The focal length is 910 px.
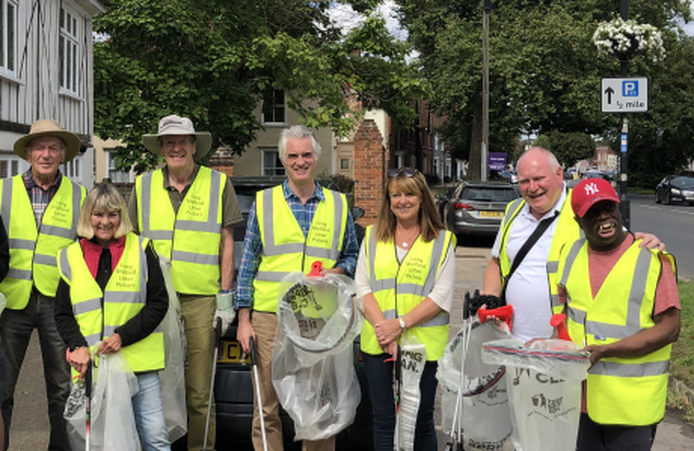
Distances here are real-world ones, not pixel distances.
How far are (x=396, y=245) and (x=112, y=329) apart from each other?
4.74 feet

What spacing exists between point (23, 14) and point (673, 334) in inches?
437

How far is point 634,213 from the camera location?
115ft

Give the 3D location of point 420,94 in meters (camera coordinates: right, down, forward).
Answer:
(2.18, -3.92, 27.10)

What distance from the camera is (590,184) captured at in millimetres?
3780

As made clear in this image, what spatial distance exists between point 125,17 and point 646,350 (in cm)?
1847

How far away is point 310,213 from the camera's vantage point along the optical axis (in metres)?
4.83

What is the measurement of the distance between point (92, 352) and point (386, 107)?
2338 centimetres

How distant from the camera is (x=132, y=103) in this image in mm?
20687

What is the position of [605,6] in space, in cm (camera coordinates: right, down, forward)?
(921, -781, 3254)

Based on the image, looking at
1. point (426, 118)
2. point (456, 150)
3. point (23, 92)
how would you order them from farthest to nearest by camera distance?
1. point (426, 118)
2. point (456, 150)
3. point (23, 92)

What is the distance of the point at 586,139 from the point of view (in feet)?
219

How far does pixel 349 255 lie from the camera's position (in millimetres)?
4902

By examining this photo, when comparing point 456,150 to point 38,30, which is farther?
point 456,150

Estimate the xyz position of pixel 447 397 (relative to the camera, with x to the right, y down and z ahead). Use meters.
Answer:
(0.49, 0.85, 4.56)

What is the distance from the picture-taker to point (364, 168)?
895 inches

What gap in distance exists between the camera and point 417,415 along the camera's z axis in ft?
14.8

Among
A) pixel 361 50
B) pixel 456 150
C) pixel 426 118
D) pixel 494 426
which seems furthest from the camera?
pixel 426 118

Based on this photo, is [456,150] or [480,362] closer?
[480,362]

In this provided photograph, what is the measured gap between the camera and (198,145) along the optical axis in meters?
5.25

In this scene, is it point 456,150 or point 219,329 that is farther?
point 456,150

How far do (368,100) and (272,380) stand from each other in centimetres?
2332

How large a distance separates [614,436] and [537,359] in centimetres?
43
